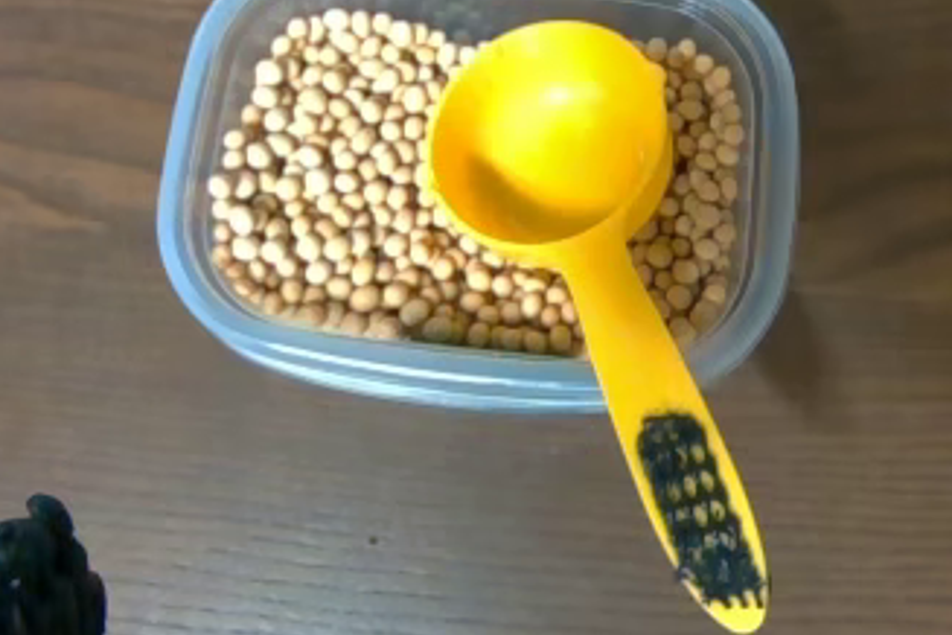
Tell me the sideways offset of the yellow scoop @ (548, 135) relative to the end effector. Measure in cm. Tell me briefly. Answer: Estimate: 0.4 cm to the right.
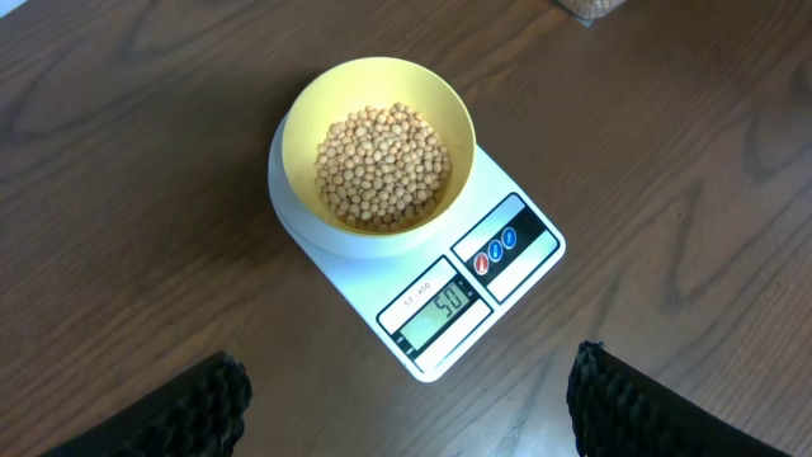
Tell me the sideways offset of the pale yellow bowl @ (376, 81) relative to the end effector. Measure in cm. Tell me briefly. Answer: Estimate: 2.2 cm to the left.
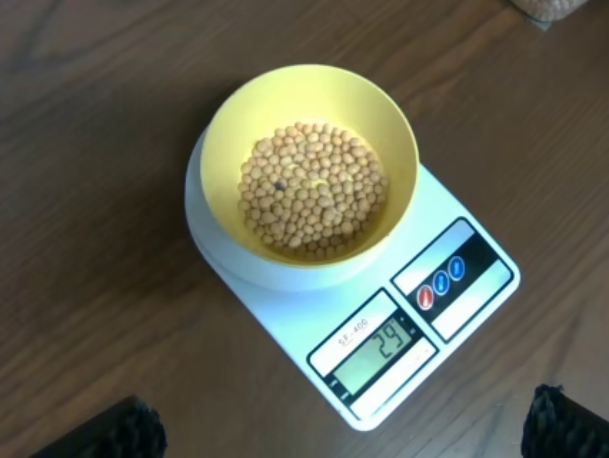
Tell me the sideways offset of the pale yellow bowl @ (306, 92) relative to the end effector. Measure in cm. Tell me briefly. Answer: Estimate: 2.2 cm to the left.
